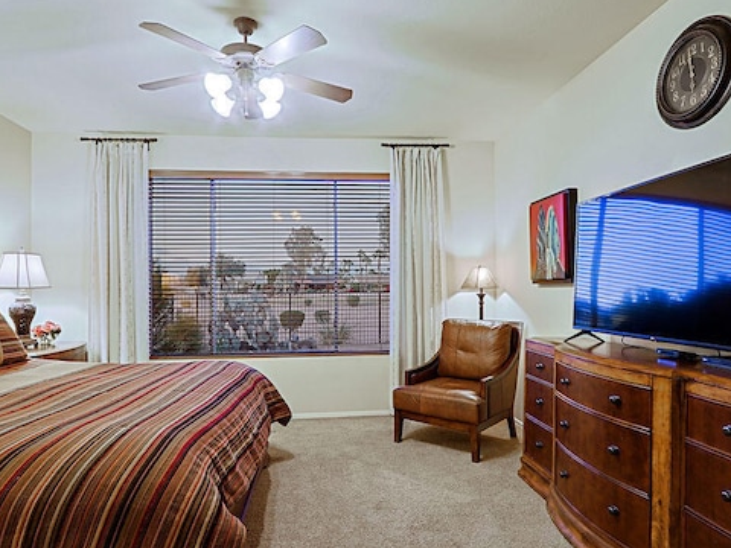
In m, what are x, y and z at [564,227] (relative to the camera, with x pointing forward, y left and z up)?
(3.44, -1.38, 0.32)

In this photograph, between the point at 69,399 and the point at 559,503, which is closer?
the point at 69,399

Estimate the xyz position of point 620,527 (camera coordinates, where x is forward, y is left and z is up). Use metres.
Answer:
(2.03, -1.07, -1.06)

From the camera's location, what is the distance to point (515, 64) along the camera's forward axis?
3263mm

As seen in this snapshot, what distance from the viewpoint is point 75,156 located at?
15.3 ft

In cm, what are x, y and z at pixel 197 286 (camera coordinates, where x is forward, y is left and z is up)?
(478, 159, -13)

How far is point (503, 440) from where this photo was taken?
3898mm

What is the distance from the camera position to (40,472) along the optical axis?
1.38 m

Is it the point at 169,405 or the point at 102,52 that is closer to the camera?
the point at 169,405

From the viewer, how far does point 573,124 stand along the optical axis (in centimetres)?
347

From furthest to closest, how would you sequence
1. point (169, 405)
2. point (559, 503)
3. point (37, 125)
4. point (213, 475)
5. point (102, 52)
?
point (37, 125)
point (102, 52)
point (559, 503)
point (169, 405)
point (213, 475)

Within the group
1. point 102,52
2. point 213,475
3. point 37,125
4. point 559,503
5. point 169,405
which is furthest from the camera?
point 37,125

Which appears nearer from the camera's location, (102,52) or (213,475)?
(213,475)

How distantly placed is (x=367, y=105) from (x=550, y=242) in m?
1.76

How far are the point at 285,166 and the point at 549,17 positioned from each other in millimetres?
2776

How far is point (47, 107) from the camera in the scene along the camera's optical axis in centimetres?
401

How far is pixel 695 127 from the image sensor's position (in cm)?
237

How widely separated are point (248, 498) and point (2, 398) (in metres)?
1.19

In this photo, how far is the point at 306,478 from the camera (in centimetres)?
314

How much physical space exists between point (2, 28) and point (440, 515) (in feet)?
11.6

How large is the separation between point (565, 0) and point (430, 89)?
4.07 feet

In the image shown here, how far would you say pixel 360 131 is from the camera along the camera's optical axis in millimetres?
4643

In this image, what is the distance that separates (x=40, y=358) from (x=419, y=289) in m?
3.09
